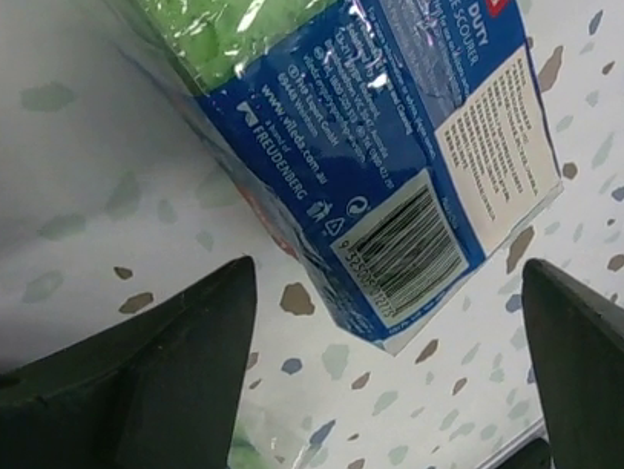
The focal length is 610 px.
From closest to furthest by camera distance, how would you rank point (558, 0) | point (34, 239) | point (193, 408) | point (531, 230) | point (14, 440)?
point (14, 440), point (193, 408), point (34, 239), point (558, 0), point (531, 230)

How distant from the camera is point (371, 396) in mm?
280

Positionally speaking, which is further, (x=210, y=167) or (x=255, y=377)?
(x=255, y=377)

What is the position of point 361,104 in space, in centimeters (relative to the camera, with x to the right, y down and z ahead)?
(1.0, -2.6, 12.1)

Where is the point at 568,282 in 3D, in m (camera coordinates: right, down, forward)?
(0.053, 0.010, 0.119)

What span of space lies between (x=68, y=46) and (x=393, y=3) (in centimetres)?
8.2

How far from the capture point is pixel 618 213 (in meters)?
0.327

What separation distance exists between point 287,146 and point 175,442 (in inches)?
2.16

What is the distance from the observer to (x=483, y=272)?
11.12 inches

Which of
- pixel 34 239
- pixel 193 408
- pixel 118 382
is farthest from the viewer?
pixel 34 239

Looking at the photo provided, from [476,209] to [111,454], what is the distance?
10.6 cm

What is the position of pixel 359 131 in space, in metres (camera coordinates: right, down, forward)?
(0.010, -0.021, 0.123)

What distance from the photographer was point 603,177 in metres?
0.300

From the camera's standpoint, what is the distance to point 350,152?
12.5 centimetres

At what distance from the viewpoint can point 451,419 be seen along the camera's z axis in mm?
330

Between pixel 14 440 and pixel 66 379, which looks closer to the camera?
pixel 14 440

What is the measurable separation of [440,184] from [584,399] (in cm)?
6.1

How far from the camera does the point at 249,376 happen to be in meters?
0.234

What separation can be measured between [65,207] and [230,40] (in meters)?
0.088

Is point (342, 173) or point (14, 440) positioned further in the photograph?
point (342, 173)

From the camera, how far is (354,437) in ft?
0.947

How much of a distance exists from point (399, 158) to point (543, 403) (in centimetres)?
6.2

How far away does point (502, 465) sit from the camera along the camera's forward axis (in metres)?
0.390
